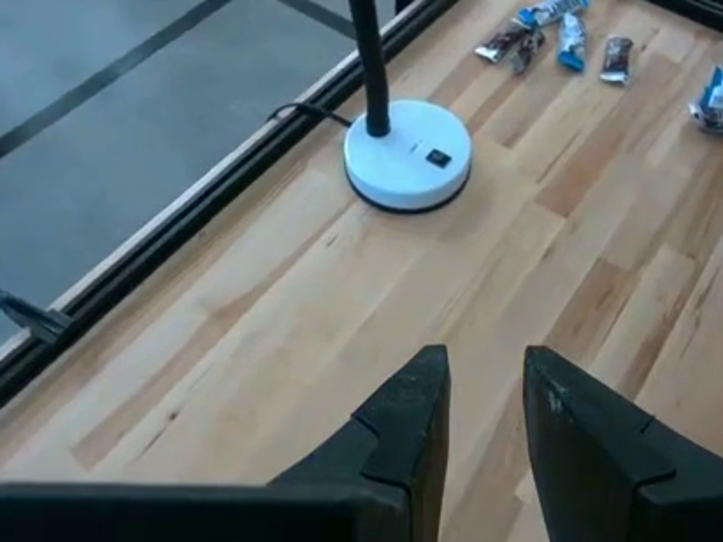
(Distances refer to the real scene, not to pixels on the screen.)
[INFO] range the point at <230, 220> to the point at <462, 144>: 23.5 centimetres
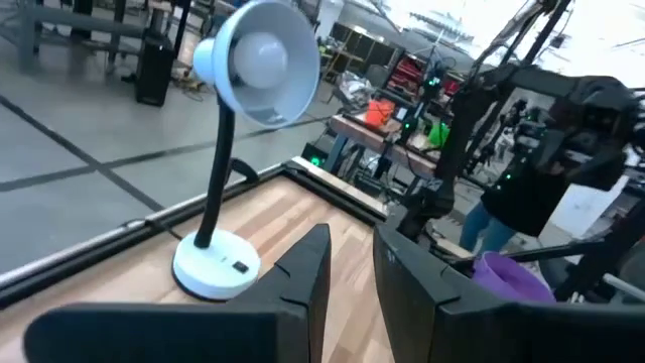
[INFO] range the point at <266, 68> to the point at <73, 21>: 386.2 centimetres
